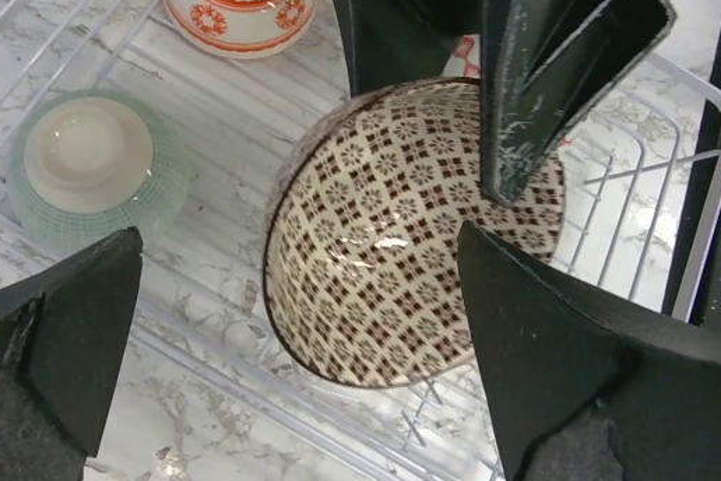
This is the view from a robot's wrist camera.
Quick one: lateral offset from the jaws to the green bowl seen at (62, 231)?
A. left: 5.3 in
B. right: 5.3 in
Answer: A
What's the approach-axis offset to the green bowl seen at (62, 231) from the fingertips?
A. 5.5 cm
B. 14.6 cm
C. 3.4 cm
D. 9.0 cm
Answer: D
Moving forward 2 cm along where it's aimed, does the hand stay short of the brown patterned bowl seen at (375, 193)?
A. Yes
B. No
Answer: A
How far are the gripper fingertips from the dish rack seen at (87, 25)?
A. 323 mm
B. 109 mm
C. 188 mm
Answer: A
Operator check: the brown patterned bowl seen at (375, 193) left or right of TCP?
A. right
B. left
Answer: A
